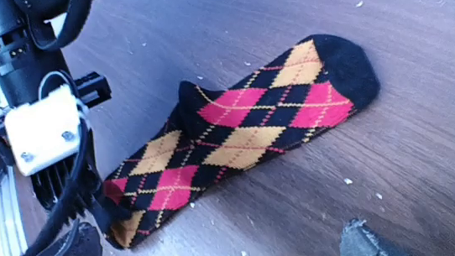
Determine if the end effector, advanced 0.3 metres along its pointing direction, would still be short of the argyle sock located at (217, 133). no
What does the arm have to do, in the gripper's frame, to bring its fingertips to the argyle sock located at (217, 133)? left by 0.001 metres, down by 0.030 metres, forward by 0.121 metres
